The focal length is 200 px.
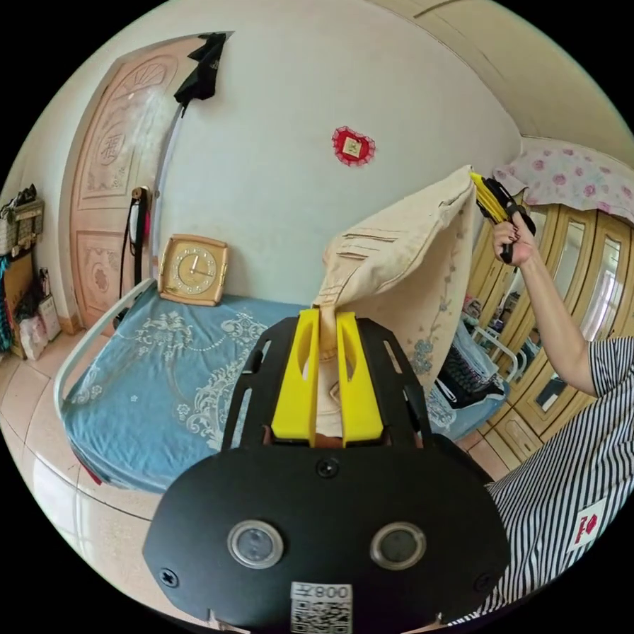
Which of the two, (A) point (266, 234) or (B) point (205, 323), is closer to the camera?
(B) point (205, 323)

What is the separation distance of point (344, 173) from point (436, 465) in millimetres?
1305

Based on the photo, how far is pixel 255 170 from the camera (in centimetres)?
90.1

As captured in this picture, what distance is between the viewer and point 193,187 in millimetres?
858

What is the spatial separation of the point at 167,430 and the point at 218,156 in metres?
1.27

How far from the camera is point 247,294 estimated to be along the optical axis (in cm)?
124.2

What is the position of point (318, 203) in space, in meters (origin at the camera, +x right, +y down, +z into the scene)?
(0.001, -0.665, 1.063)

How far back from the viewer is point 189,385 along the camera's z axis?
59.4 centimetres

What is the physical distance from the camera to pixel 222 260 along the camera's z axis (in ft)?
3.42

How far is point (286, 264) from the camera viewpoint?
3.974 ft

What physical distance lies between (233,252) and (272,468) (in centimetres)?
123.4

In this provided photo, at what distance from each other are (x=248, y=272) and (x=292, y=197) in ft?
1.70

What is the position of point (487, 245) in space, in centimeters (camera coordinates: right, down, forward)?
(144.5, -61.6, 124.4)

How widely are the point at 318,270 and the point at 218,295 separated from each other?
0.64m

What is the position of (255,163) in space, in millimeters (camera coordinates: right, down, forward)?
(-347, -844, 880)

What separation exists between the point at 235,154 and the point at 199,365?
1.08 metres

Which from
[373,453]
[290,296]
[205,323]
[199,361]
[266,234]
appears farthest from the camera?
[290,296]

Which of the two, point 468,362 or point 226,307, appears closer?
point 468,362

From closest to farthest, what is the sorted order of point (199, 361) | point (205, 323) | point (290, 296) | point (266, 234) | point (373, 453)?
point (373, 453) → point (199, 361) → point (205, 323) → point (266, 234) → point (290, 296)

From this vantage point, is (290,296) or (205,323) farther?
(290,296)

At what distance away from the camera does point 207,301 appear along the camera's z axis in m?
1.03

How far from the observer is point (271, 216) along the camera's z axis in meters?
1.05

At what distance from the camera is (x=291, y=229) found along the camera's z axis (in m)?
1.11
